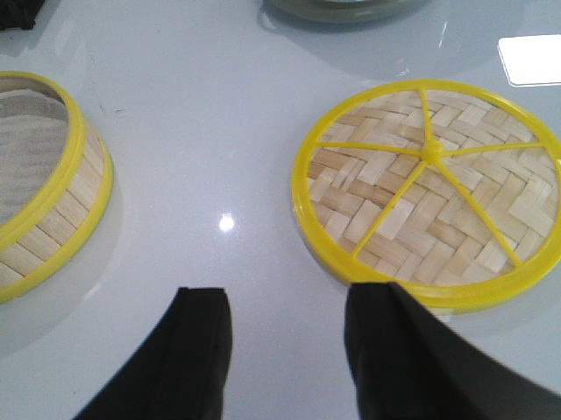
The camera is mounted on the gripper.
the spot at <460, 287> z distance from camera (meters) ... 0.296
the spot at <403, 332> → the spot at <372, 248> length (meters) ... 0.230
estimated 3D distance, the spot at <460, 287> to the spot at <174, 369> (meters) ... 0.262
